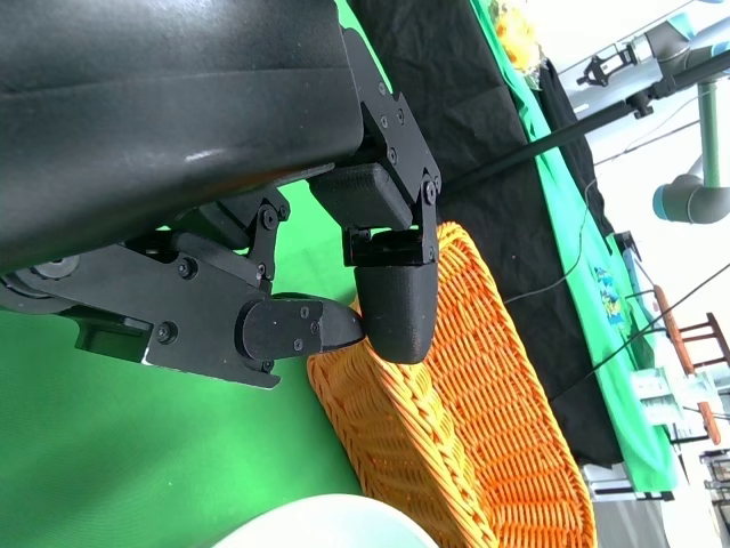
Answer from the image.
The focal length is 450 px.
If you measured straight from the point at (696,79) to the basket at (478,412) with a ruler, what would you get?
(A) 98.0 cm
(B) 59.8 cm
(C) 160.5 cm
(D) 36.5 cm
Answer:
B
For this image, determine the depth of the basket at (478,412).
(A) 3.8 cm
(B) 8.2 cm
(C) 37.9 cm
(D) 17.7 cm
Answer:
C
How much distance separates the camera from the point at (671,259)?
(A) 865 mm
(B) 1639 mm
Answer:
B
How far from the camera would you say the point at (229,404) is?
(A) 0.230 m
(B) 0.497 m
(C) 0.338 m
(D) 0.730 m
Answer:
A
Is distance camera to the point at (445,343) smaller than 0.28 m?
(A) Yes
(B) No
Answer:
B
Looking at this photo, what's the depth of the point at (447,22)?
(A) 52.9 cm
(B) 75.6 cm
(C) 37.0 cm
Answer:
B
